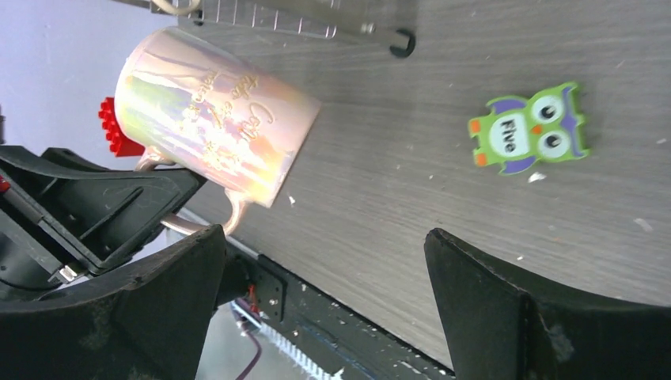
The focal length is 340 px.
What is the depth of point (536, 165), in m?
0.245
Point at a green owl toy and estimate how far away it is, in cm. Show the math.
Location: (527, 134)
Opposite edges: (520, 97), (535, 162)
Size in the image = √((535 - 520)² + (162 - 97)²) = 67 px
Physical size ≈ 4.5 cm
Distance from the camera = focal length × physical size / size in the image = 340 × 4.5 / 67 = 22.8 cm
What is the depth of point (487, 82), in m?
0.260
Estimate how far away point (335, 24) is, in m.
0.230
